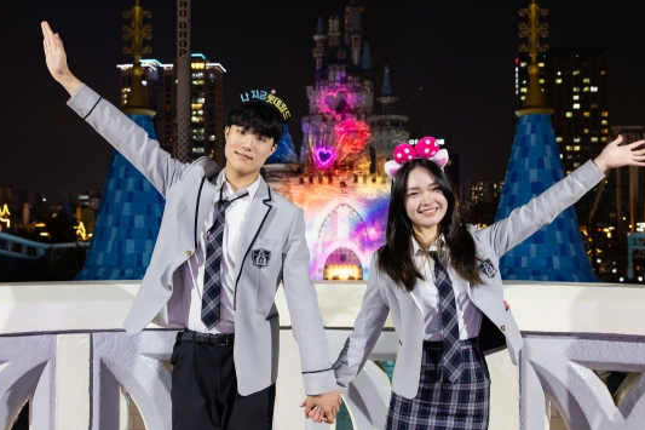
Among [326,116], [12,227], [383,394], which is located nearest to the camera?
[383,394]

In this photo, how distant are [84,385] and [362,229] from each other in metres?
19.7

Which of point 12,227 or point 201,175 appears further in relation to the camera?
point 12,227

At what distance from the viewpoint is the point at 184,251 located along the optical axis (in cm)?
225

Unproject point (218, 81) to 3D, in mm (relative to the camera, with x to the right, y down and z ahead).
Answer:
(-7395, -9465, 48719)

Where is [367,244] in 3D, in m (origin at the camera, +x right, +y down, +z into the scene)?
(1.44, 0.93, 21.91)

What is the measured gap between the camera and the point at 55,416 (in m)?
2.69

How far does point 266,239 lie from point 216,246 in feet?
0.56

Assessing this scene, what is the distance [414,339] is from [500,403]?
67 centimetres

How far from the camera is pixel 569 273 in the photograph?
8539mm

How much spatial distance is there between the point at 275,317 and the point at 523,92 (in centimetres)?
779

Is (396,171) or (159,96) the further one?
(159,96)

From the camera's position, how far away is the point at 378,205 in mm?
22388

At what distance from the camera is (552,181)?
8789mm

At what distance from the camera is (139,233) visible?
9.50 metres

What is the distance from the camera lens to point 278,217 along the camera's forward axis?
2352 mm

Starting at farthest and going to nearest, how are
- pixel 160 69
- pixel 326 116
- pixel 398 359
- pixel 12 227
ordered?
pixel 160 69 > pixel 12 227 > pixel 326 116 > pixel 398 359

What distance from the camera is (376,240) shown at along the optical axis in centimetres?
2148

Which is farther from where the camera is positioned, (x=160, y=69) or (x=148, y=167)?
(x=160, y=69)

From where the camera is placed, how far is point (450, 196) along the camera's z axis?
234cm

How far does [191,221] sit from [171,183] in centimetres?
25

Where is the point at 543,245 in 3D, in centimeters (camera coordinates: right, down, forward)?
(282, 38, 861)

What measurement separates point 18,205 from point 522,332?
2447 inches
